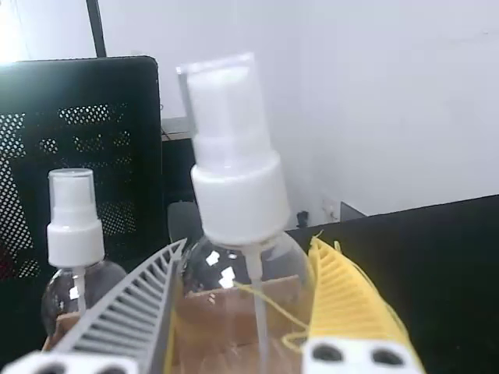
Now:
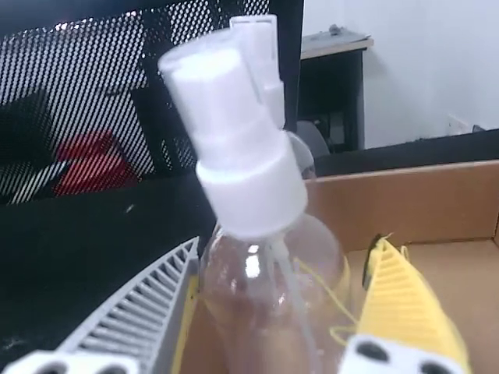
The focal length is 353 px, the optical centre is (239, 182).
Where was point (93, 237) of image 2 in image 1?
out of view
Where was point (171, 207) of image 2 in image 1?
[14, 317]
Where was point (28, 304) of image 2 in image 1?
out of view
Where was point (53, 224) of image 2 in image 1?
out of view
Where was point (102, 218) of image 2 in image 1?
out of view
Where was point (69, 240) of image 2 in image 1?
out of view
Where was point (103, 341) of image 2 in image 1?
on the gripper
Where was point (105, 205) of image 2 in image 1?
out of view
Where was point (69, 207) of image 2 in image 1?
out of view
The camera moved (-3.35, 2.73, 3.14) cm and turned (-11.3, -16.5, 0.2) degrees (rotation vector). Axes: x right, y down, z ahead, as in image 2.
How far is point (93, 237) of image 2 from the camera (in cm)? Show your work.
Same point in image 1: out of view, so can't triangulate
Depth by eye: about 31.1 cm
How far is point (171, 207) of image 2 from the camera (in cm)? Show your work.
Same point in image 1: (14, 317)
Lens distortion: small
Without the rotation = (14, 317) rotated by (11.3, 16.5, -0.2) degrees = (145, 231)
Disparity in x = 145 - 171 = -26 px
Pixels from centre = 145 - 239 = -94 px
Depth = (focal length * move right - pixels from centre * move ahead) / disparity = (353 * (-3.35) - (-94) * 3.14) / (-26) = (-1182.55 - (-295.16)) / (-26) = -887.39 / (-26) = 34.1 cm
